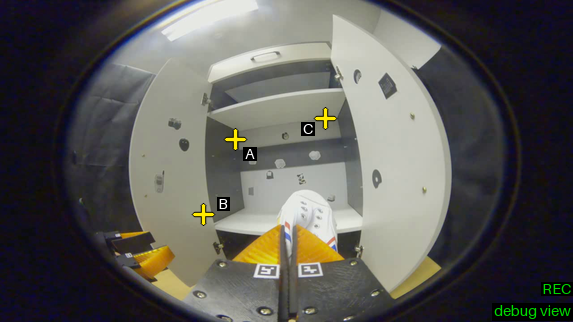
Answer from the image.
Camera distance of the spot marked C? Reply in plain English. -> It's about 63 centimetres away.
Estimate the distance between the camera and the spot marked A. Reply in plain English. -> I'd say 67 centimetres.
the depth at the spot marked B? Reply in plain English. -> 37 centimetres from the camera.
